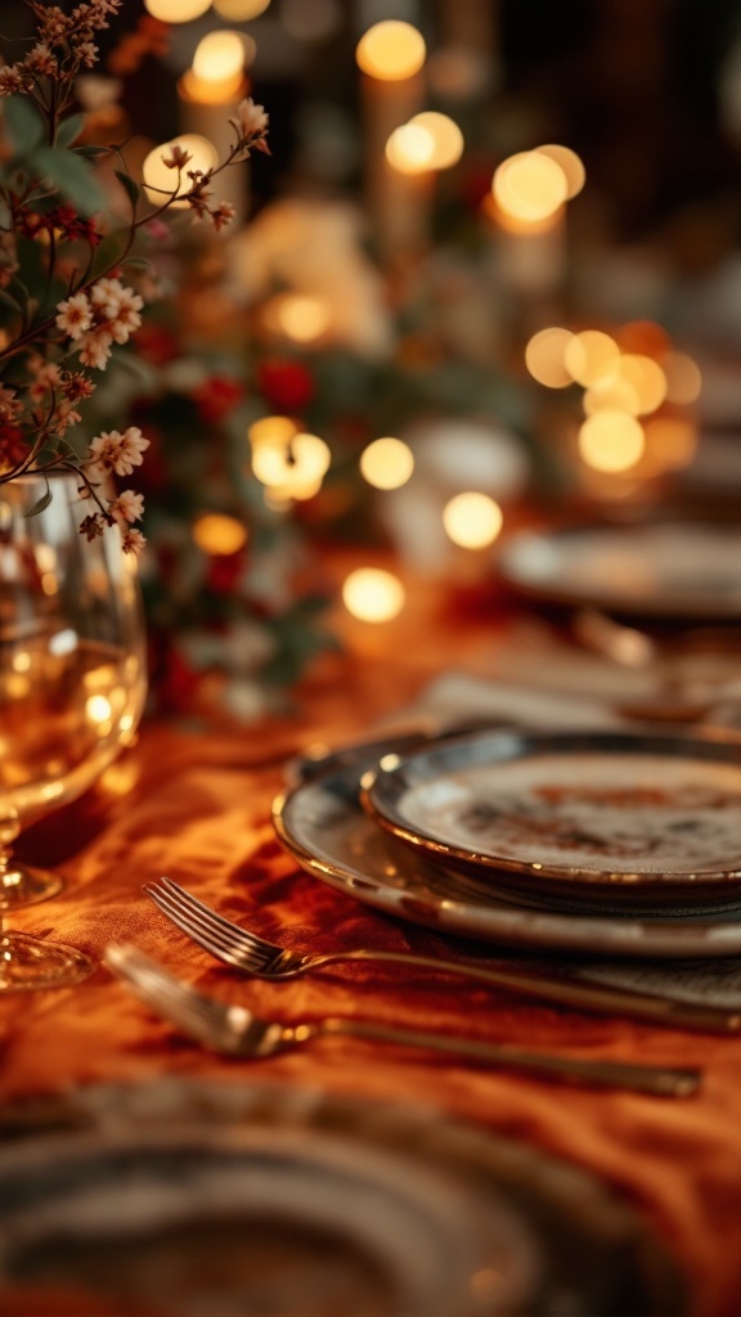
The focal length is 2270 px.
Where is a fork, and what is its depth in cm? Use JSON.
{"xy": [282, 1038], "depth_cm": 70.3}
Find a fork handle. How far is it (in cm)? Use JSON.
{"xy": [530, 1060], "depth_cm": 69.0}
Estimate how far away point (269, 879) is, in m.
0.866
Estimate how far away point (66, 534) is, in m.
0.830
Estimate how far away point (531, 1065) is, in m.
0.692
